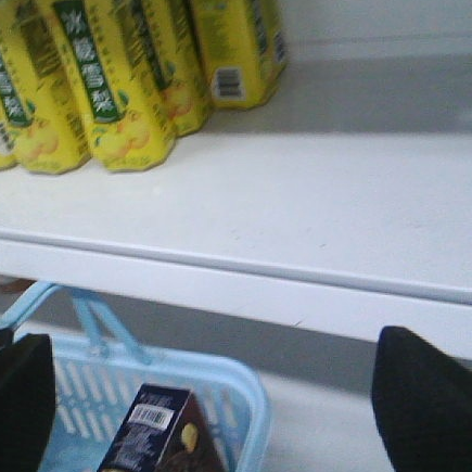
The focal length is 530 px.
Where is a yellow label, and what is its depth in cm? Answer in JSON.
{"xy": [130, 134], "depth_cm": 41.4}
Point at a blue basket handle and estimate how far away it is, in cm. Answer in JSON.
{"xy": [104, 315], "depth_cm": 42.4}
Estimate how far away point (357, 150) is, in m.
0.396
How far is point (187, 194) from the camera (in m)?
0.392
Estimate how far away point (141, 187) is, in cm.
41.3
